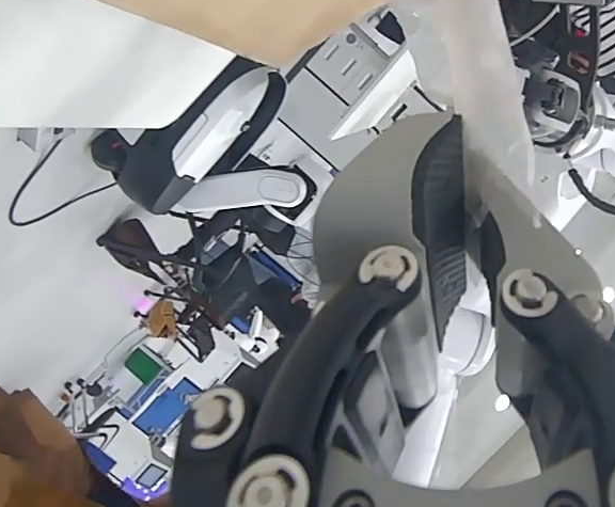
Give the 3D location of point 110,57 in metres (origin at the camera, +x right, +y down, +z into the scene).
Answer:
(-0.192, -0.191, 0.536)

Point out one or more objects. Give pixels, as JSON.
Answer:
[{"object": "clear tape strip", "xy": [471, 41]}]

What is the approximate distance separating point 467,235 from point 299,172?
2.02m

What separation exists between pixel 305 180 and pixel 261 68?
464 mm

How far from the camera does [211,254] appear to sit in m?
3.29

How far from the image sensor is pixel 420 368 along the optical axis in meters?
0.10

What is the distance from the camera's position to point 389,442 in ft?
0.32

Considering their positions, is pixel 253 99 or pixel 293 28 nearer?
pixel 293 28

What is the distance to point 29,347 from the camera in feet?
11.30

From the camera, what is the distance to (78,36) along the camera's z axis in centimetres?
47.2

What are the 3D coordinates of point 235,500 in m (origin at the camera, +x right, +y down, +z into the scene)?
(-0.008, 0.029, 0.069)

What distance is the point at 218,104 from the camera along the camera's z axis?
1.86 m

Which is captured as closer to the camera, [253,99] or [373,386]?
[373,386]

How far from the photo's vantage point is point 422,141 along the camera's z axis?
0.385 ft

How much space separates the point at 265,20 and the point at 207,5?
0.201 feet

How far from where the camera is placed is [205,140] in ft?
6.29

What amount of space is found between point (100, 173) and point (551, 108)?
225.1cm
